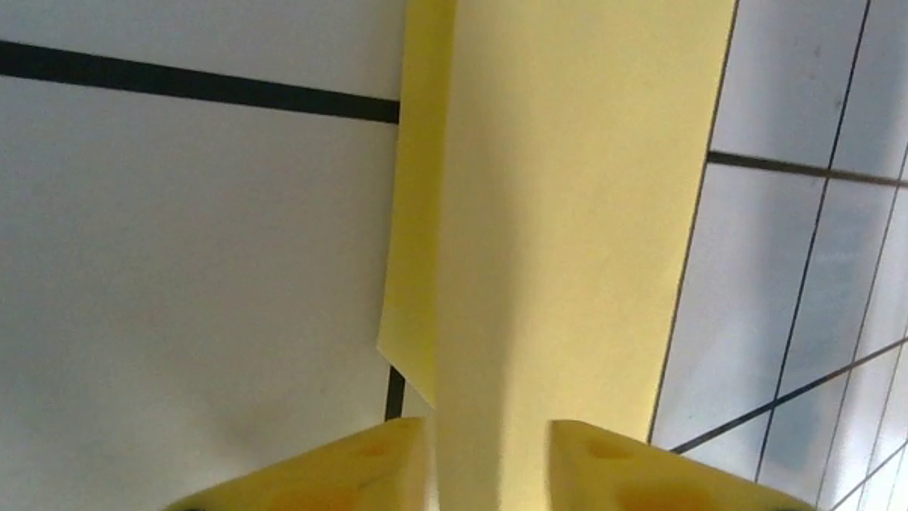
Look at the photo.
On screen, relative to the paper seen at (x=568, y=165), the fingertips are lower.
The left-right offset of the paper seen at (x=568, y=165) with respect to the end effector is 2 centimetres to the right.
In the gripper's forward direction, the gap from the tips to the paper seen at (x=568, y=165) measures 6 centimetres.
